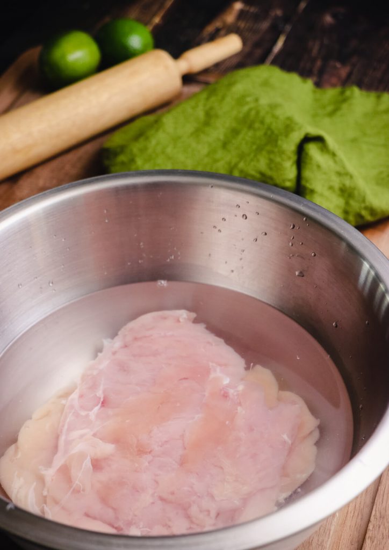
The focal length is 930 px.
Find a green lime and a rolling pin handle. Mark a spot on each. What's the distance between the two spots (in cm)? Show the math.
Green lime: pixel (69, 58), depth ~ 82.0 cm
Rolling pin handle: pixel (208, 53), depth ~ 85.5 cm
Gap in the image plane ~ 12.4 cm
Depth gap = 85.5 - 82.0 = 3.5 cm
Total distance = sqrt(gap in the image plane**2 + depth gap**2) = sqrt(12.4**2 + 3.5**2) = 12.9 cm
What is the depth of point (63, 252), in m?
0.680
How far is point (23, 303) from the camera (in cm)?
66.9
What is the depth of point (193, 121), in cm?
77.5
